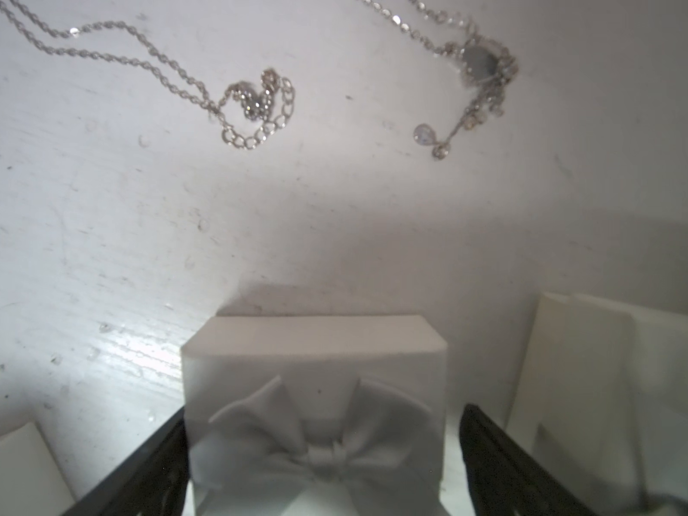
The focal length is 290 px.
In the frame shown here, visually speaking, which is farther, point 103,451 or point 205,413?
point 103,451

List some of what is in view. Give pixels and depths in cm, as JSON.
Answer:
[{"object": "box", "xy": [315, 384], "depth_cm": 7.9}, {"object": "bow", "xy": [321, 447], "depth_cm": 7.9}]

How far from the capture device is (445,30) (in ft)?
0.306

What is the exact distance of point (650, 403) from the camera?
7.2cm

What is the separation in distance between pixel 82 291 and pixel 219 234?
0.052 meters

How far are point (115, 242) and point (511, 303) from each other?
14.0cm

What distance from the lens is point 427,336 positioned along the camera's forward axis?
0.296ft

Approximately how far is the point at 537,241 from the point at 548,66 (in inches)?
2.09

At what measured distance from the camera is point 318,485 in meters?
0.079

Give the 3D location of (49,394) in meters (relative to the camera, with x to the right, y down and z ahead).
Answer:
(-0.108, 0.047, 0.101)

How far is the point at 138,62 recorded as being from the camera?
89 mm

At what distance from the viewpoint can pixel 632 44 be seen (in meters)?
0.098

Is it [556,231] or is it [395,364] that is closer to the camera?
[395,364]

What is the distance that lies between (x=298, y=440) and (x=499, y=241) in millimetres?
87

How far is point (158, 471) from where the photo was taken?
72 mm

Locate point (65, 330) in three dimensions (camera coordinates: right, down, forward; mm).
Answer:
(-100, 24, 98)

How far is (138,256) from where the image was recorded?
9.7cm

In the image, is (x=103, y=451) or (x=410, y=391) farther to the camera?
(x=103, y=451)
